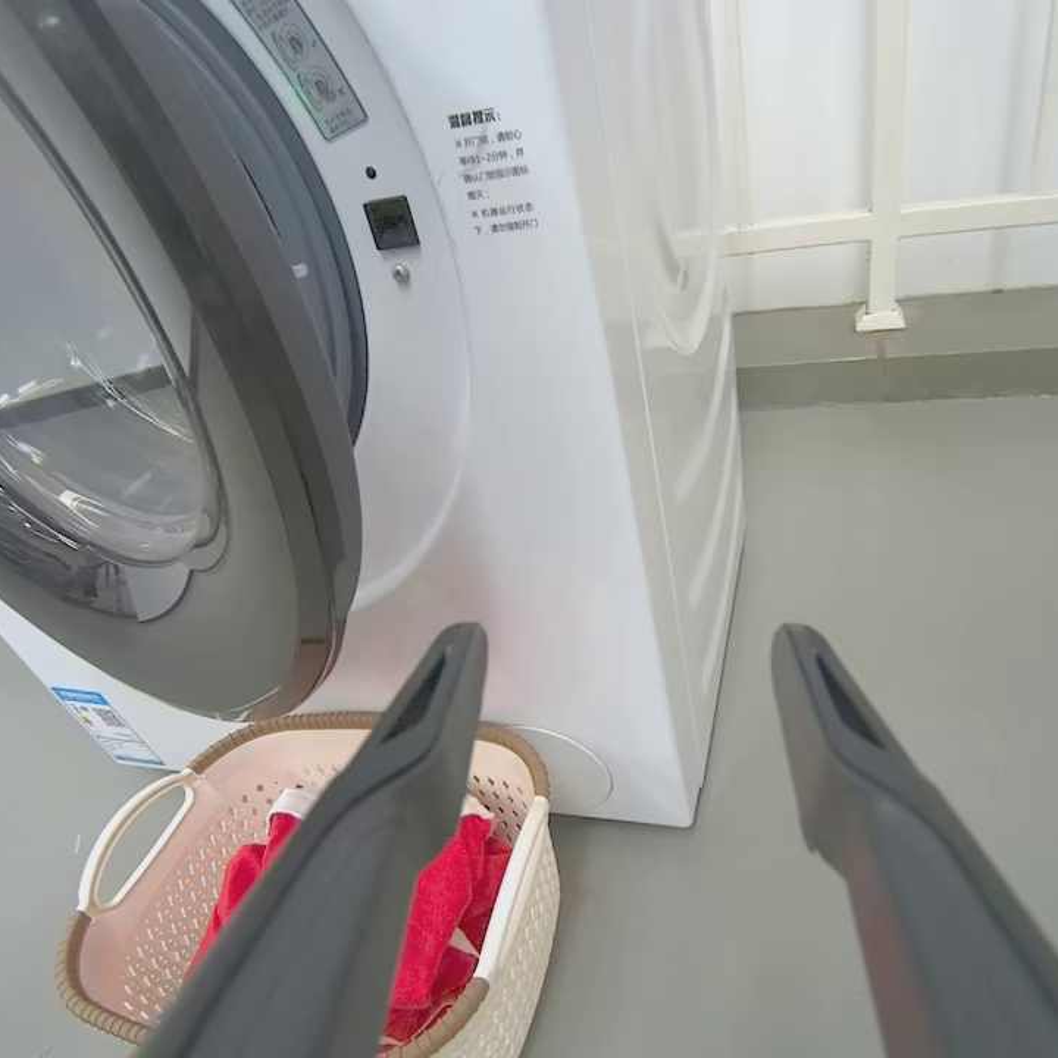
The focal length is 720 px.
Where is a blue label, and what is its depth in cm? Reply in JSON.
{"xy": [108, 722], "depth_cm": 66.8}
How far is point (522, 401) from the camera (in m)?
0.358
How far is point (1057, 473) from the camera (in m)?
0.828
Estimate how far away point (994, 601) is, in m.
0.679
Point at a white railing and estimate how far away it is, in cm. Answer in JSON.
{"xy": [886, 204], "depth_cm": 100.2}
